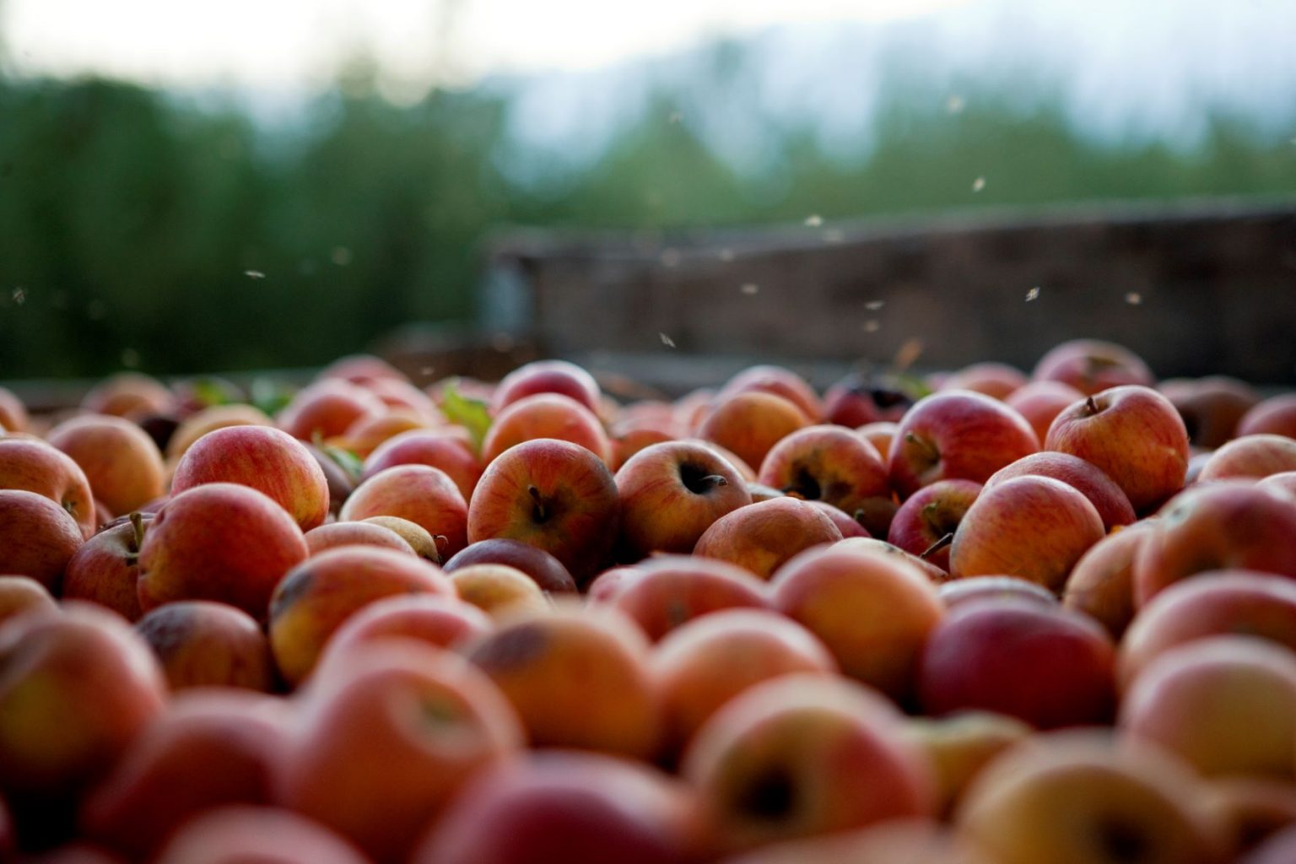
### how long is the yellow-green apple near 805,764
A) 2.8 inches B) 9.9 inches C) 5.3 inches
A)

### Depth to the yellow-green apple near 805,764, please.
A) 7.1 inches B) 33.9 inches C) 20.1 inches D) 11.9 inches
C)

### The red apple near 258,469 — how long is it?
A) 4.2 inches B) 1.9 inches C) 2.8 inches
C)

